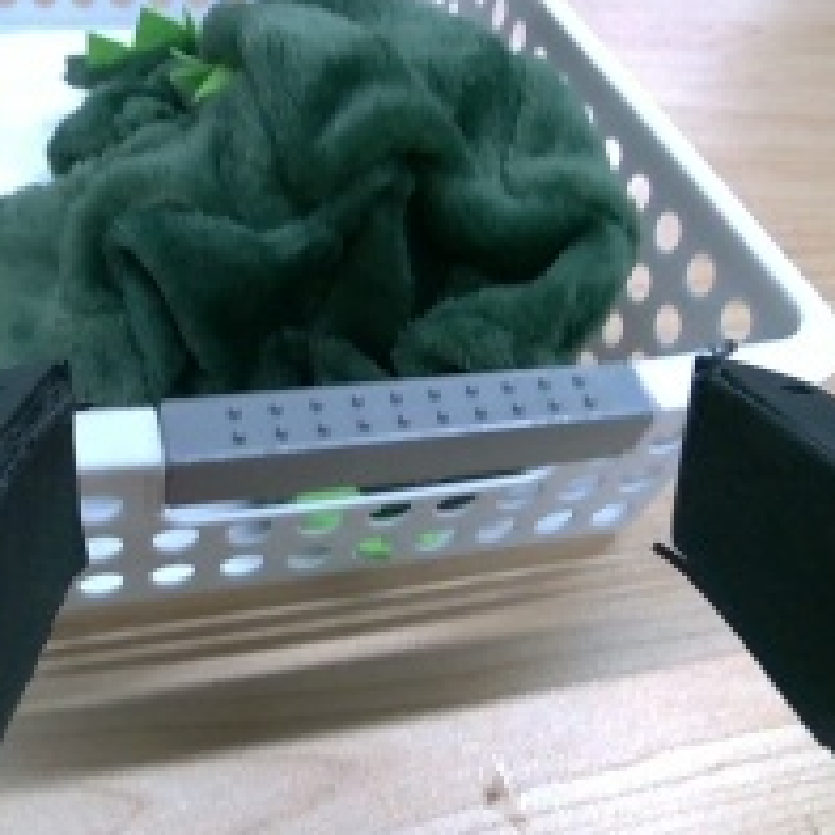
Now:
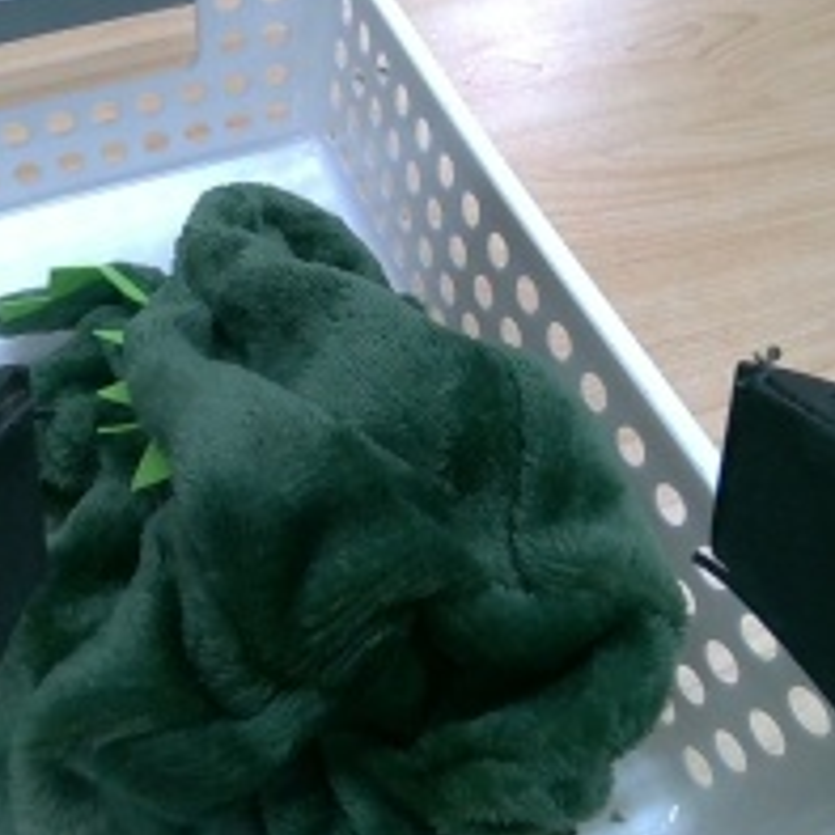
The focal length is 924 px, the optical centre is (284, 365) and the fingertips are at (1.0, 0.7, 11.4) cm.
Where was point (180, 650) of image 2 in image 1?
[219, 173]
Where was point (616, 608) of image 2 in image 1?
[583, 210]
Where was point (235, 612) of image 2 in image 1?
[274, 127]
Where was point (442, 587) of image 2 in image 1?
[441, 149]
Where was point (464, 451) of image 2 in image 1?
[472, 99]
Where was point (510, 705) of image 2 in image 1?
[486, 287]
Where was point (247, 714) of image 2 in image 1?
[266, 226]
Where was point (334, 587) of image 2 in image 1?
[356, 124]
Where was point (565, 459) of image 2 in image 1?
[555, 114]
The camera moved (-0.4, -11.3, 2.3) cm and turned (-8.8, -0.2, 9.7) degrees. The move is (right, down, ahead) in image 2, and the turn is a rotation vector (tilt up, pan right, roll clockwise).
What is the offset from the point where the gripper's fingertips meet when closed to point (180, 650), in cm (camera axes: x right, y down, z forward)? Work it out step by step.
Match in image 1: (219, 173)
Lens distortion: small
With the camera's turn undone = (219, 173) rotated by (8.8, 0.2, -9.7) degrees = (174, 34)
Shift in y = 34 − 650 = -616 px
Pixels from centre = 34 − 365 = -331 px
Depth = (focal length × move down − pixels from centre × move ahead) ÷ shift = (924 × (-11.3) − (-331) × 2.3) ÷ (-616) = (-10441.2 − (-761.3)) ÷ (-616) = -9679.9 ÷ (-616) = 15.7 cm
Right of the camera = (x − centre x) × depth ÷ focal length = (180 − 284) × 15.7 ÷ 924 = -1.8 cm
Down from the camera = (y − centre y) × depth ÷ focal length = (650 − 365) × 15.7 ÷ 924 = 4.8 cm
From the fingertips = (right, down, depth) − fingertips = (-1.8, 4.8, 15.7) − (1.0, 0.7, 11.4) = (-2.8, 4.1, 4.3) cm
Would closing now pinch that exact spot? no
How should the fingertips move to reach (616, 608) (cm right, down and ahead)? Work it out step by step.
Match in image 1: (583, 210)
Lens distortion: small
With the camera's turn undone = (583, 210) rotated by (8.8, 0.2, -9.7) degrees = (555, 8)
Shift in y = 8 − 608 = -600 px
Pixels from centre = 8 − 365 = -357 px
Depth = (focal length × move down − pixels from centre × move ahead) ÷ shift = (924 × (-11.3) − (-357) × 2.3) ÷ (-600) = (-10441.2 − (-821.1)) ÷ (-600) = -9620.1 ÷ (-600) = 16.0 cm
Right of the camera = (x − centre x) × depth ÷ focal length = (616 − 284) × 16.0 ÷ 924 = 5.7 cm
Down from the camera = (y − centre y) × depth ÷ focal length = (608 − 365) × 16.0 ÷ 924 = 4.2 cm
From the fingertips = (right, down, depth) − fingertips = (5.7, 4.2, 16.0) − (1.0, 0.7, 11.4) = (4.7, 3.5, 4.6) cm
Would closing now pinch that exact spot? no
